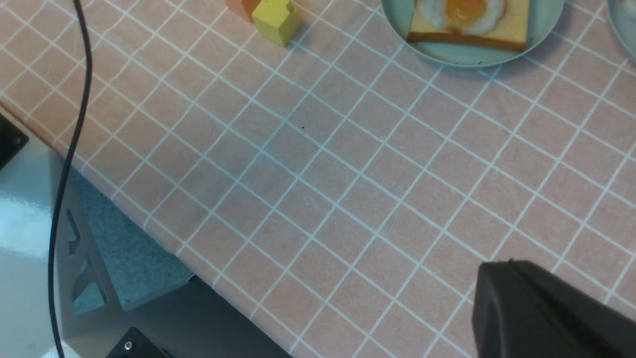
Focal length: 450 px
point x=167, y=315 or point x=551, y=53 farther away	point x=167, y=315
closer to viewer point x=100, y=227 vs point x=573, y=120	point x=573, y=120
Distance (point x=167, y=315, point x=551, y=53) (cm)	59.0
